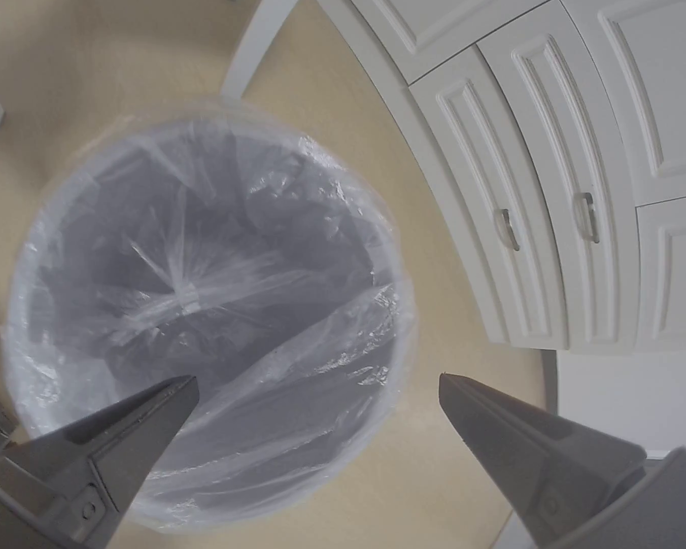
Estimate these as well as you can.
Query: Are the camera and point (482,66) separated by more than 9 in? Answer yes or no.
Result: yes
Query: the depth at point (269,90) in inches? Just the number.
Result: 15.4
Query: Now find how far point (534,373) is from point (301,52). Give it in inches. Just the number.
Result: 67.6
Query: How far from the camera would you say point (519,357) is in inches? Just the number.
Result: 41.7
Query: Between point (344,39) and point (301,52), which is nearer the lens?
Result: point (301,52)
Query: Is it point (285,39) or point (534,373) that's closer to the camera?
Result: point (285,39)
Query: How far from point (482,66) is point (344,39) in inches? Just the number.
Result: 14.1
